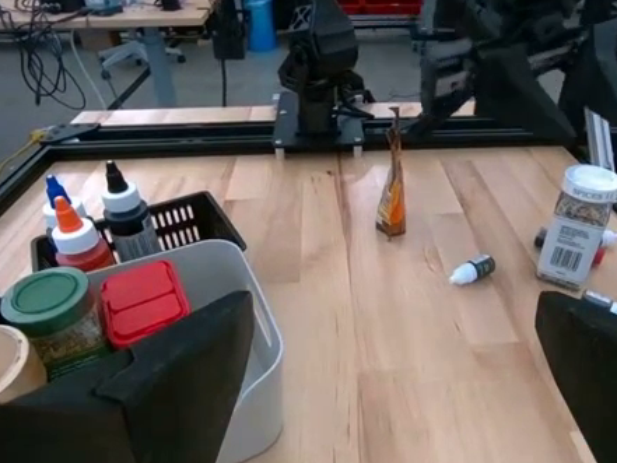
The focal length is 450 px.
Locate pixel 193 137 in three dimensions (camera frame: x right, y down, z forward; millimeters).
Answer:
(-162, -134, 669)

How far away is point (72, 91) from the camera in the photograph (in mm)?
3255

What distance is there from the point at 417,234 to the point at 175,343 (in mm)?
420

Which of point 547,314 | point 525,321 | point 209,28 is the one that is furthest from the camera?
point 209,28

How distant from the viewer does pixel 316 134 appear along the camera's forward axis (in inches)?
24.86

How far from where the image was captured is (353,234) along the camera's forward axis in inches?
18.97

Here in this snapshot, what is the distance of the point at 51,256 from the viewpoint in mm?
401

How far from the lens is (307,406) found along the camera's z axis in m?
0.318

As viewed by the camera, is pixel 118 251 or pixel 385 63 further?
pixel 385 63

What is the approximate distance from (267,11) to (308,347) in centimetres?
385.6

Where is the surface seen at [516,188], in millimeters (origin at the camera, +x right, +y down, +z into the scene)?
(260, -54, 539)

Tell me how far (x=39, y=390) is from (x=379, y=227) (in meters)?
0.429

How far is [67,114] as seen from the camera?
300.1 cm

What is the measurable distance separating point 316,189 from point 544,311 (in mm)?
466

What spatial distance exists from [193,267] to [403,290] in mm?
183

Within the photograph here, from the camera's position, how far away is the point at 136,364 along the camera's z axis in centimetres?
7.2

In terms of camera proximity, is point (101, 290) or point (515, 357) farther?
point (515, 357)

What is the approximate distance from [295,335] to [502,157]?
0.410 metres

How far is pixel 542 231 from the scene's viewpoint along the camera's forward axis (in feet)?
1.453

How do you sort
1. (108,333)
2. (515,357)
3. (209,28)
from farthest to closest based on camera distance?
(209,28), (515,357), (108,333)

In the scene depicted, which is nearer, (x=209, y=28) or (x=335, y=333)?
(x=335, y=333)

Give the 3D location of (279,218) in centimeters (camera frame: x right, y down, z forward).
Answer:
(-3.1, -1.4, 51.2)

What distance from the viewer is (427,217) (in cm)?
49.8
